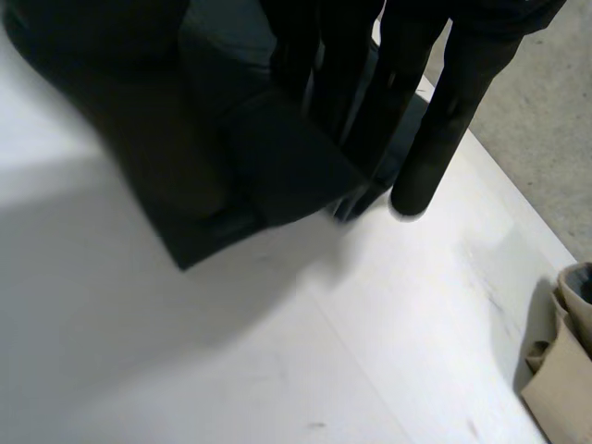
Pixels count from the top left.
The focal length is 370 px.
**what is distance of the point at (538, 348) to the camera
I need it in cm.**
About 25.2 centimeters

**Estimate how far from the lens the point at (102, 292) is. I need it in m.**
About 0.102 meters

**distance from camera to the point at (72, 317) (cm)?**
About 9.4 centimeters

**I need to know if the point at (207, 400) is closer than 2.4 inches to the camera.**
No

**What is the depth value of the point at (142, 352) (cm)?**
About 10.0 centimeters

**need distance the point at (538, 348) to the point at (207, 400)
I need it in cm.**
About 24.9 centimeters

